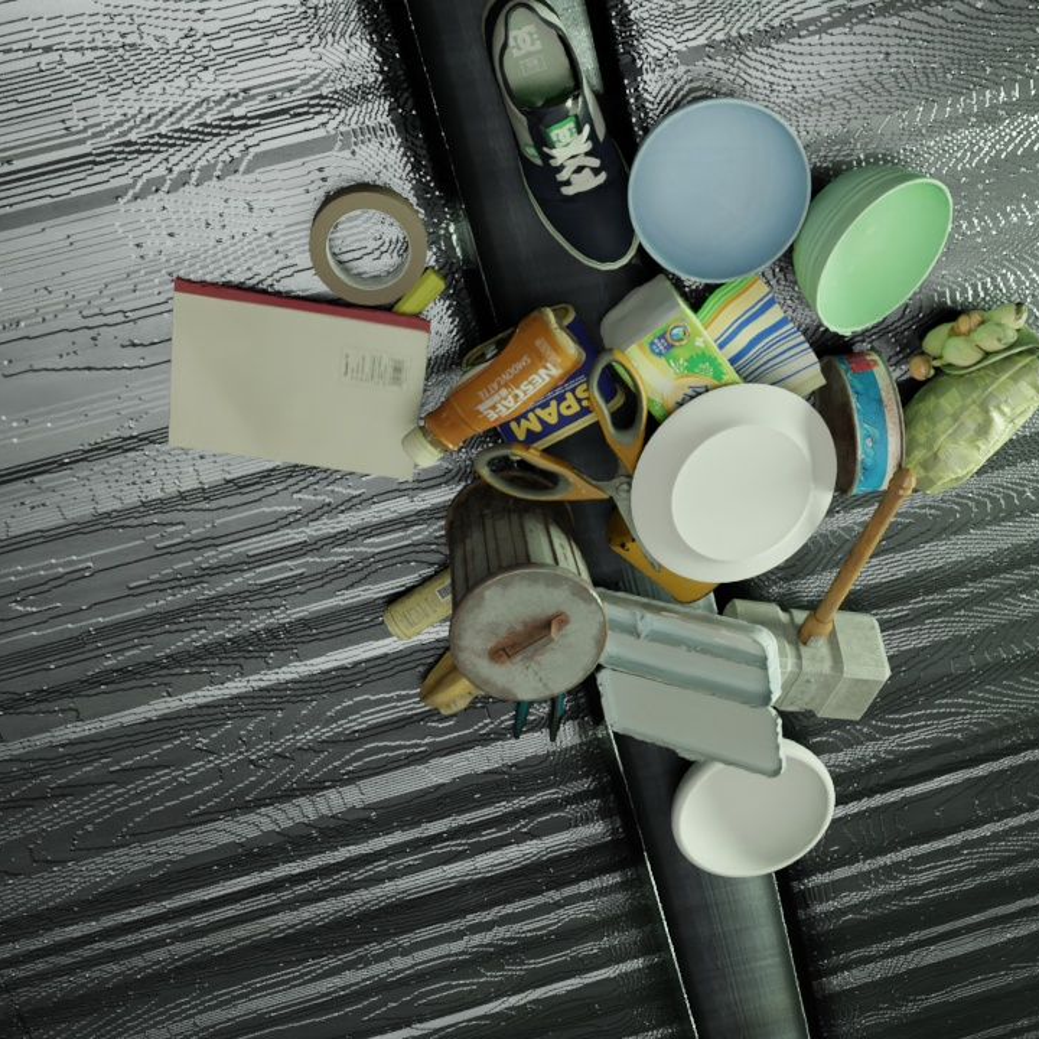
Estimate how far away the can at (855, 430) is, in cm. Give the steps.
Opposite edges: (845, 354), (880, 491)
True size ≈ 12.8 cm
Size in pixels = √((880 − 845)² + (491 − 354)²) = 141 px
Focal length ≈ 1320 px
Depth = focal length × true size / size in pixels = 1320 × 12.8 / 141 = 119.8 cm
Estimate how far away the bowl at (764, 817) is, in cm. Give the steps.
Opposite edges: (671, 808), (834, 808)
True size ≈ 17.5 cm
Size in pixels = 834 − 671 = 163 px
Depth = focal length × true size / size in pixels = 1320 × 17.5 / 163 = 141.7 cm
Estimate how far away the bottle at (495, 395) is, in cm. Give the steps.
Opposite edges: (406, 454), (571, 319)
True size ≈ 17.6 cm
Size in pixels = √((571 − 406)² + (454 − 319)²) = 213 px
Depth = focal length × true size / size in pixels = 1320 × 17.6 / 213 = 109.1 cm
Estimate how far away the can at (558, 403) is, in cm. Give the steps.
Opposite edges: (461, 383), (581, 322)
True size ≈ 11.8 cm
Size in pixels = √((581 − 461)² + (383 − 322)²) = 135 px
Depth = focal length × true size / size in pixels = 1320 × 11.8 / 135 = 115.4 cm
